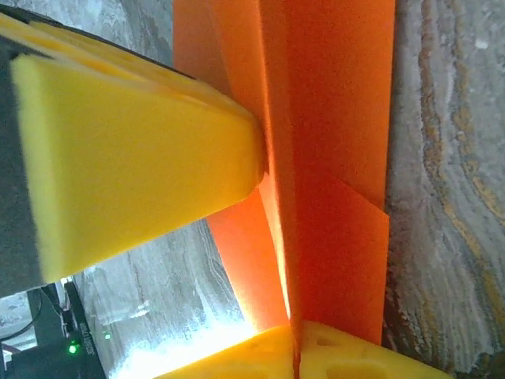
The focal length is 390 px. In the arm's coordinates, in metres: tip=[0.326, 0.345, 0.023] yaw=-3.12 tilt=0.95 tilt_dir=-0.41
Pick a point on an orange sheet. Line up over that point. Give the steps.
Orange sheet: pixel (291, 36)
Spot straight below the gripper: (321, 333)
Offset right in the image ≈ 0.002 m
Offset up in the image ≈ 0.071 m
Image right, in the arm's axes = (cos(yaw), sin(yaw)) = (cos(-3.12), sin(-3.12)) = (-1.000, -0.022)
Image up, in the arm's axes = (-sin(yaw), cos(yaw)) = (0.022, -1.000)
Move = offset right × image right + offset up × image up = 0.002 × (-1.000, -0.022) + 0.071 × (0.022, -1.000) = (0.000, -0.071) m
Goal = tip + move = (0.326, 0.345) + (0.000, -0.071) = (0.326, 0.274) m
Distance to move = √(0.000² + (-0.071)²) = 0.071 m
Lined up before the move (within 0.02 m)? 0.071 ≥ 0.02, so no
